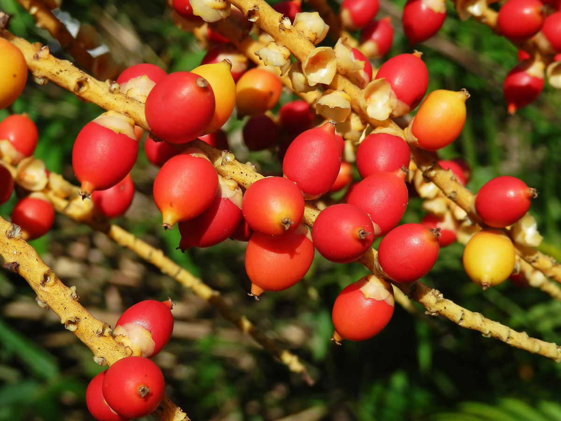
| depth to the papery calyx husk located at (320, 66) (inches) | 5.6 |
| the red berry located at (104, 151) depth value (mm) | 130 |
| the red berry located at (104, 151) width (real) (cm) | 1.1 |
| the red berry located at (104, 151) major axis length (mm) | 16 |
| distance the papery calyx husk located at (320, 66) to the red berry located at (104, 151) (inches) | 1.8 |
